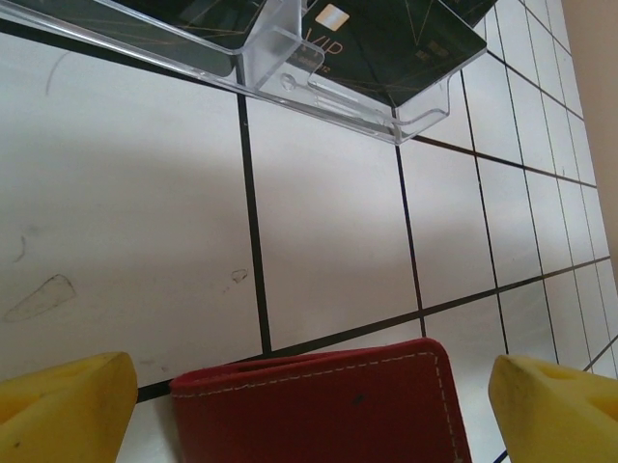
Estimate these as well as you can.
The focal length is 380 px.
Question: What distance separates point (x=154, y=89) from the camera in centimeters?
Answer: about 12.2 cm

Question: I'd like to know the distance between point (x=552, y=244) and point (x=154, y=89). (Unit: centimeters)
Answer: about 38.4 cm

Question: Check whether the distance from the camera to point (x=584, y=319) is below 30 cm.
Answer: no

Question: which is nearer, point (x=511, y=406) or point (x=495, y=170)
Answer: point (x=511, y=406)

